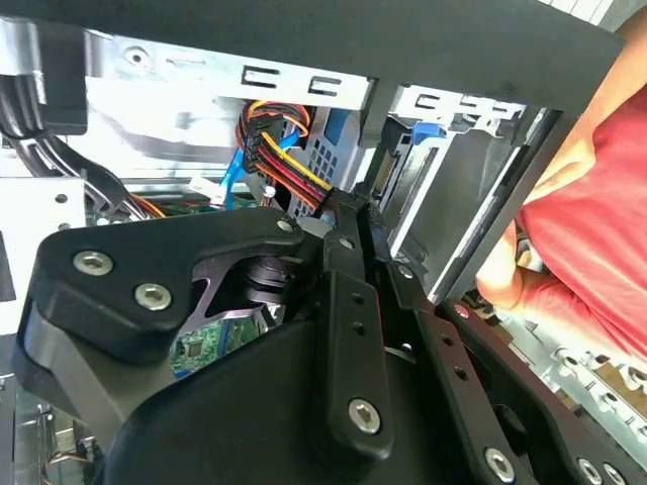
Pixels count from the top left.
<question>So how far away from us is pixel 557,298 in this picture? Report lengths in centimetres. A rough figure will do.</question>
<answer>72 centimetres</answer>
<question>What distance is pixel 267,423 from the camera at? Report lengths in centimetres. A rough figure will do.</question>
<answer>6 centimetres</answer>
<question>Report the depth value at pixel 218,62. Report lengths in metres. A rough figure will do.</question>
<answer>0.11 metres</answer>
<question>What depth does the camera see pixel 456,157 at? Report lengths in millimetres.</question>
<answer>254 millimetres</answer>
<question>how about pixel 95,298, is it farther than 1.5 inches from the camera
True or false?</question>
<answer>True</answer>
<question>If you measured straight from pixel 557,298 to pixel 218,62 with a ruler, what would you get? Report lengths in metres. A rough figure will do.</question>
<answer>0.78 metres</answer>
